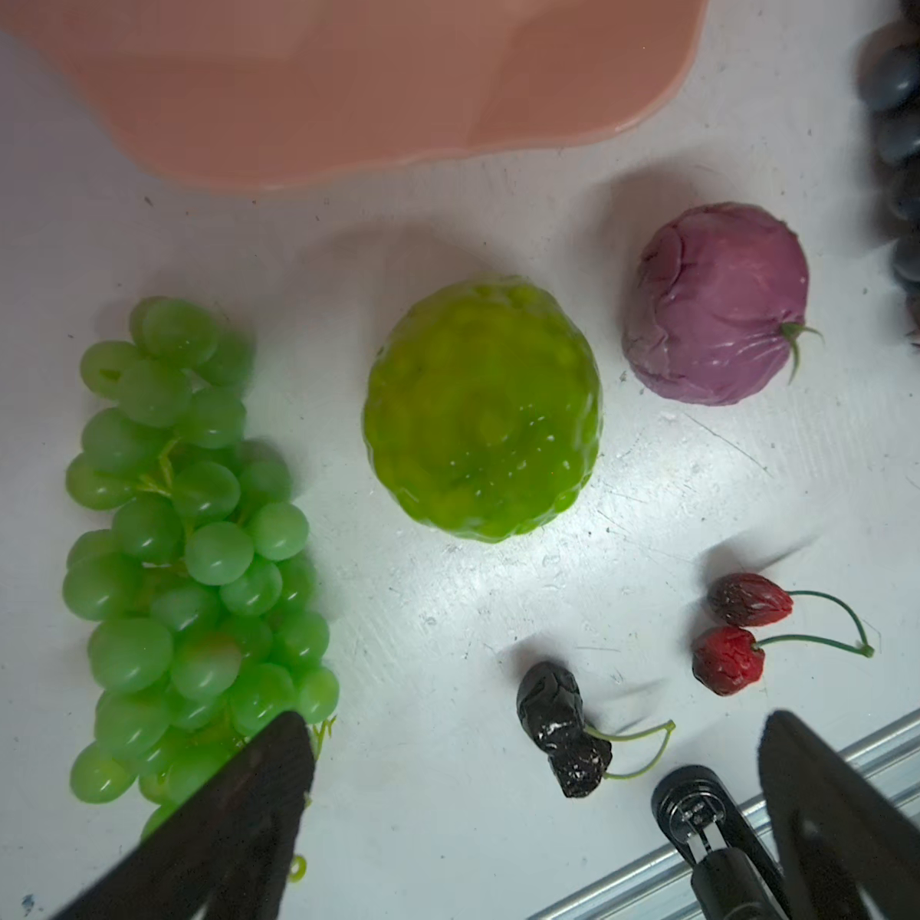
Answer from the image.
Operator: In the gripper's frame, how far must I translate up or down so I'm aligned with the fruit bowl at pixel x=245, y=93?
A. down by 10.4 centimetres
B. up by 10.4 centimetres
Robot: B
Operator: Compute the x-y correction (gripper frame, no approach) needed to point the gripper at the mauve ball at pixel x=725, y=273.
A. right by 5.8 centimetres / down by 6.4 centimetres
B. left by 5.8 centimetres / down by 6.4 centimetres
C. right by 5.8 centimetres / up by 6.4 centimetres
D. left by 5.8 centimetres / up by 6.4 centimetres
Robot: C
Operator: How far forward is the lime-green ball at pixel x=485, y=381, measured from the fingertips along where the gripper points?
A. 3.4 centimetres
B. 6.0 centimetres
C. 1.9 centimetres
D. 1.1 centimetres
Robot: B
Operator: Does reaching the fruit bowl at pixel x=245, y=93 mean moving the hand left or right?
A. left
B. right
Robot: A
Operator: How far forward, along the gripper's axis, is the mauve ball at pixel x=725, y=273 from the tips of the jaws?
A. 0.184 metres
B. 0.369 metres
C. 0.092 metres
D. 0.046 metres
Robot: C
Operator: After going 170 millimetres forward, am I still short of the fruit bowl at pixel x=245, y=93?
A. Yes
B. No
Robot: B
